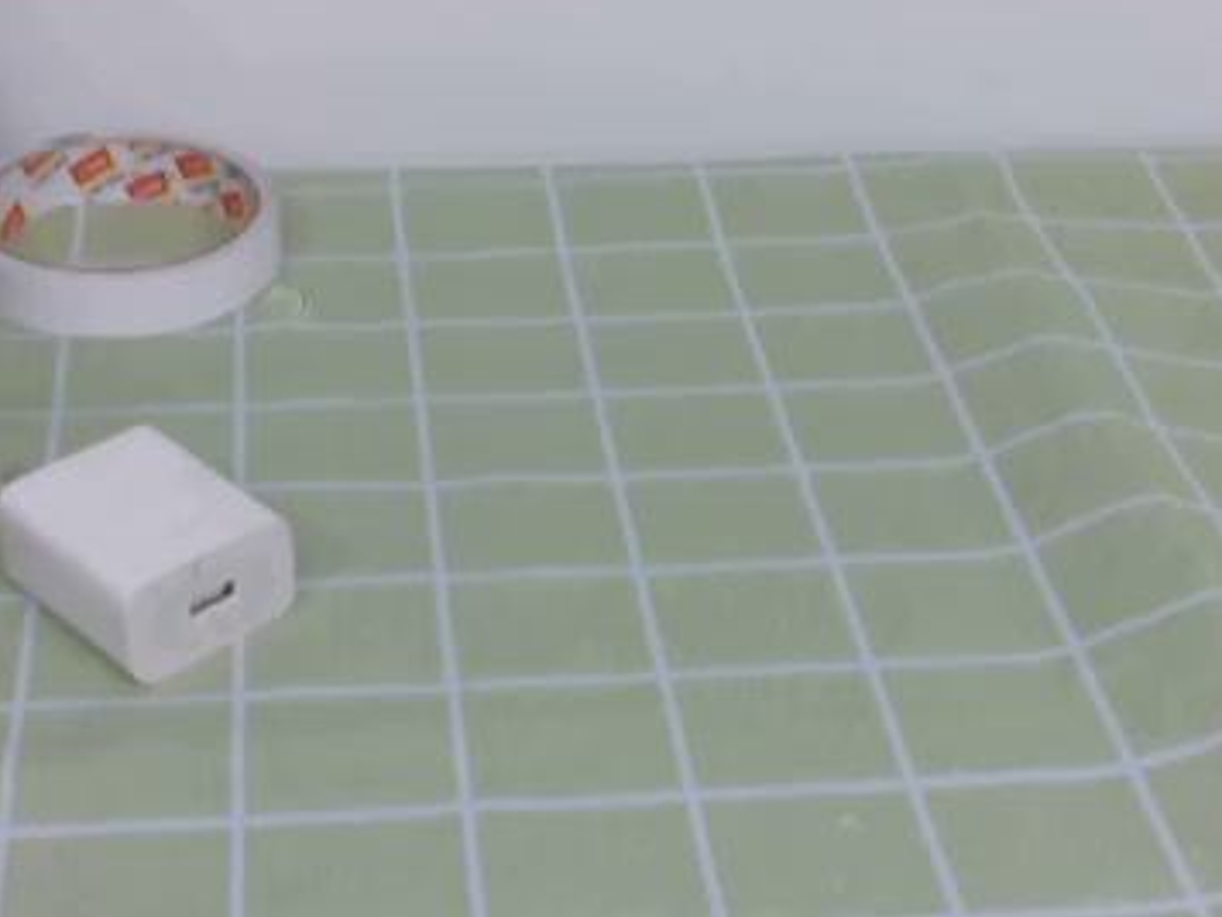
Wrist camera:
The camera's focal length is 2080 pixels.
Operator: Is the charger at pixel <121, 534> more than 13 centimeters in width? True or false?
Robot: false
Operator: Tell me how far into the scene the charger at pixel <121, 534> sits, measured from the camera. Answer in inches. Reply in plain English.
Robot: The z-distance from the camera to the charger at pixel <121, 534> is 18.4 inches.
